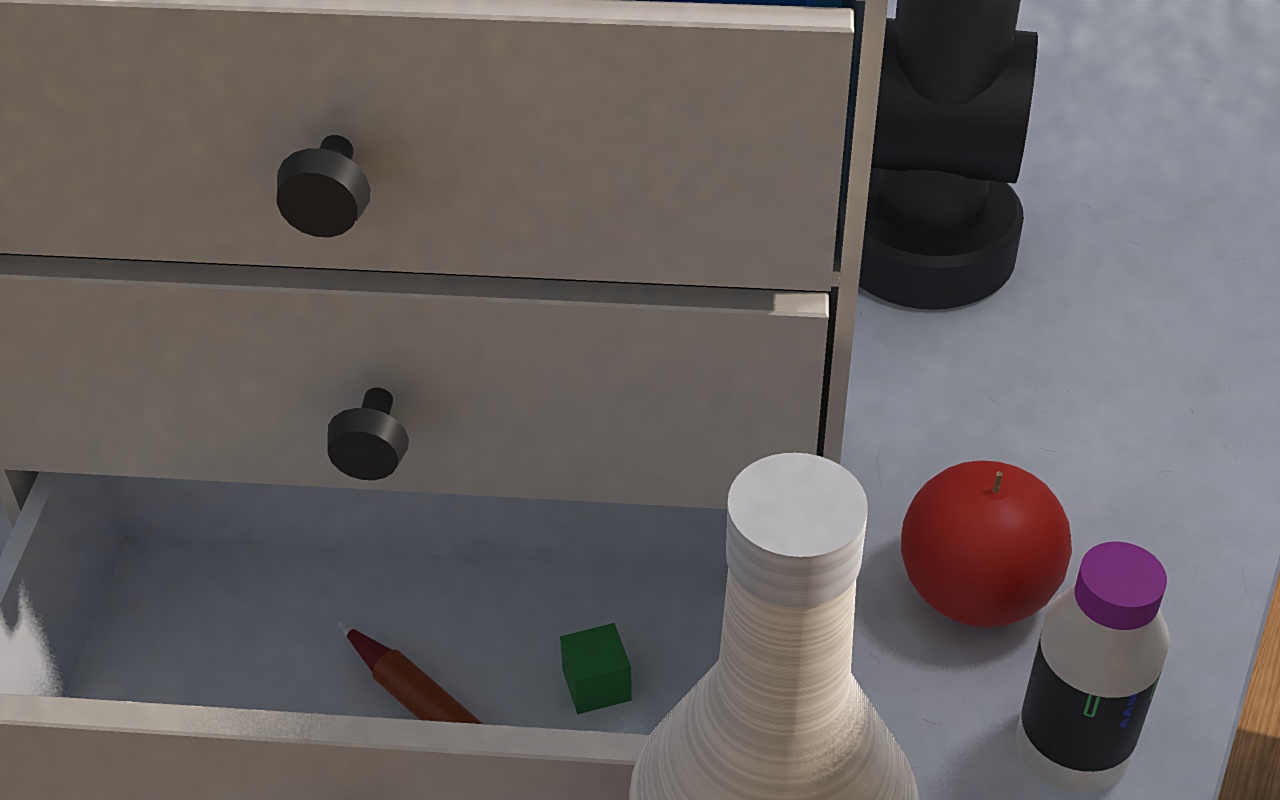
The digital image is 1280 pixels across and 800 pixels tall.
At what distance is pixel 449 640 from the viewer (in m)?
0.703

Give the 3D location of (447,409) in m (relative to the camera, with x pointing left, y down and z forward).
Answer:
(0.067, 0.003, 0.589)

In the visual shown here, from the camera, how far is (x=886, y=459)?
30.97 inches

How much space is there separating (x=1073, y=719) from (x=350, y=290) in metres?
0.307

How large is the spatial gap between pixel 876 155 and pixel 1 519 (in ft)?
1.441

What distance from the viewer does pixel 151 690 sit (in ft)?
2.254

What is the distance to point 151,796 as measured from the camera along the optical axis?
0.588 m

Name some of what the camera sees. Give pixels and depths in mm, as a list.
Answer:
- cube (596, 668): 664 mm

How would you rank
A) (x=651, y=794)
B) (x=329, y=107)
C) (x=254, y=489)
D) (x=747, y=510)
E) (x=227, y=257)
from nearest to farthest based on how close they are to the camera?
(x=747, y=510), (x=651, y=794), (x=329, y=107), (x=227, y=257), (x=254, y=489)

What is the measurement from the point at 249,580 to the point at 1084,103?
0.558 meters

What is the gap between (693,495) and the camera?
610 millimetres

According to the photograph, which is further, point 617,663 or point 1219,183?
point 1219,183

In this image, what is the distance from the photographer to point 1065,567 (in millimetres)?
690

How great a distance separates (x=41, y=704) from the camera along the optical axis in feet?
1.864

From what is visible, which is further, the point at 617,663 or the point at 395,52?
the point at 617,663

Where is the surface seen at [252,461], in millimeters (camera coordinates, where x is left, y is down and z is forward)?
(141, 22, 617)

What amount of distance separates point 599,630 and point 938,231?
0.294 metres

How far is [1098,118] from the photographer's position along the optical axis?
3.204ft
